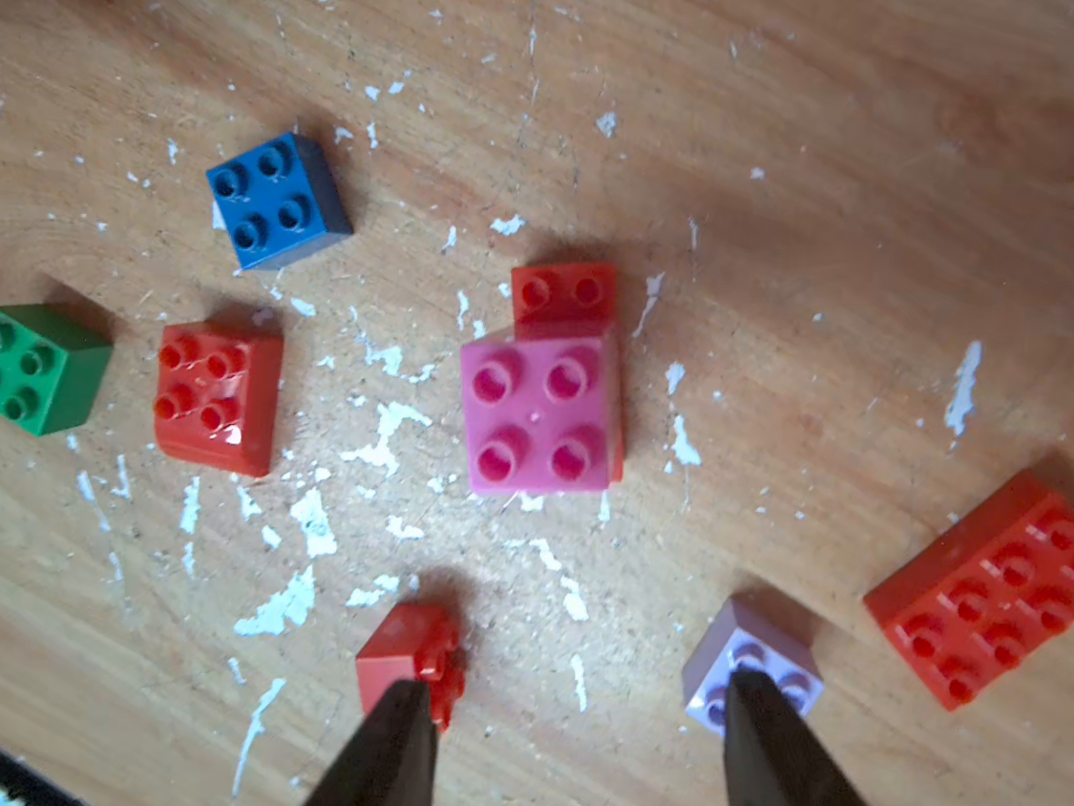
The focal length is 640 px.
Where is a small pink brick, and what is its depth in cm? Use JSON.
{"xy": [543, 396], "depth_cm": 14.6}
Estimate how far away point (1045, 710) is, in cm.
21.0
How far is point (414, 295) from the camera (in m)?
0.222
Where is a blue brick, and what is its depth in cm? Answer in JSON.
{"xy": [276, 189], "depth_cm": 20.3}
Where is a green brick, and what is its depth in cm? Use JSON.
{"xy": [40, 361], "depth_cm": 21.4}
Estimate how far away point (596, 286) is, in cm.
19.3
